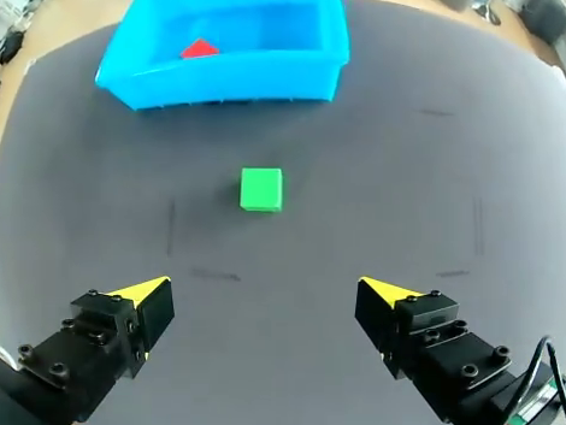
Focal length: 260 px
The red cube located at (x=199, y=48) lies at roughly 205 millimetres from the camera.
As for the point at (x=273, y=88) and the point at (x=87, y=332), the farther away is the point at (x=273, y=88).
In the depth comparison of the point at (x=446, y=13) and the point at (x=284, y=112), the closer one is the point at (x=284, y=112).
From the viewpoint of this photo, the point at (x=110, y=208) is 225 millimetres away.
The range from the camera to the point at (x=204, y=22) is 243 millimetres.
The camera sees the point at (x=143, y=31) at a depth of 212 millimetres.
